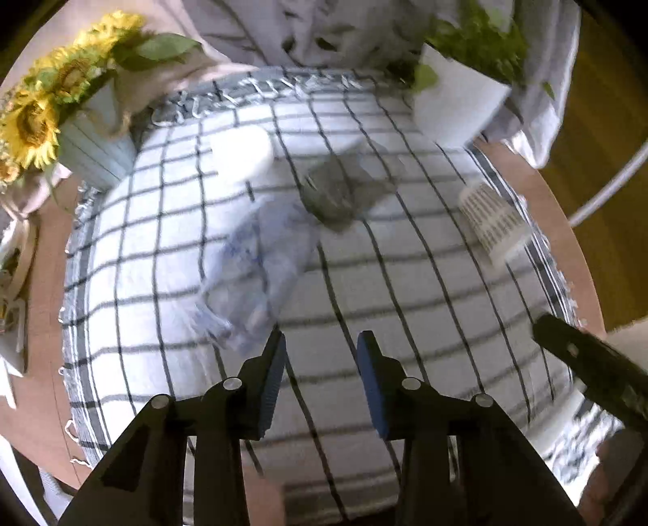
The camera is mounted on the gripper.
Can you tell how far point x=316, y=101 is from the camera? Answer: That's 34.9 cm.
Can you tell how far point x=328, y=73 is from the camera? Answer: That's 33.7 cm.
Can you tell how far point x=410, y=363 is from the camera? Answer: That's 21.3 cm.
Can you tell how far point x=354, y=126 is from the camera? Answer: That's 32.9 cm.
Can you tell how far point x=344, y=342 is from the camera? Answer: That's 21.8 cm.
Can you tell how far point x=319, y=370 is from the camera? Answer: That's 20.8 cm.
